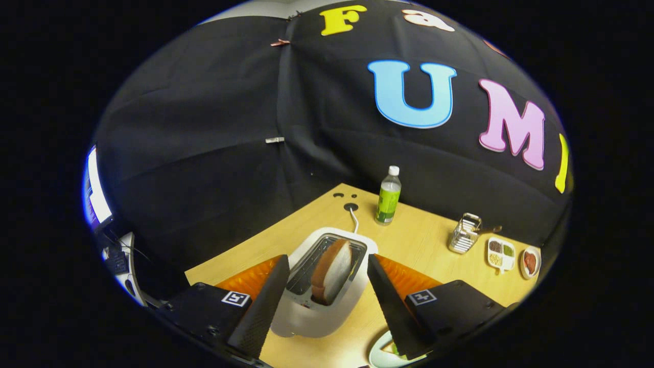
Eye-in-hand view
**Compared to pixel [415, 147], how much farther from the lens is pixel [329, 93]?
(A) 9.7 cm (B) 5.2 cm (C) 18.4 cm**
A

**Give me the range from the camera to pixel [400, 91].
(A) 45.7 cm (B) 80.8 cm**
A

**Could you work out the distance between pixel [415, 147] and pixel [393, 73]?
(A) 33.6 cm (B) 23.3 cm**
A

